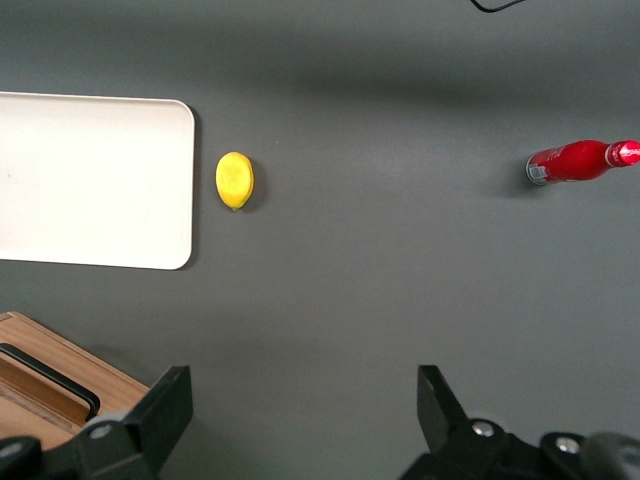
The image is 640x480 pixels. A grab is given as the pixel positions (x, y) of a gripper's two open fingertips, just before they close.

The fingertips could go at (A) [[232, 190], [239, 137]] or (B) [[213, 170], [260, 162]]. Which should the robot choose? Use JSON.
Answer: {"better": "B", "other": "finger_hits_object"}

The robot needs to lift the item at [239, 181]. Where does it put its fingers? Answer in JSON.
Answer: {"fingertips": [[220, 201], [257, 160]]}

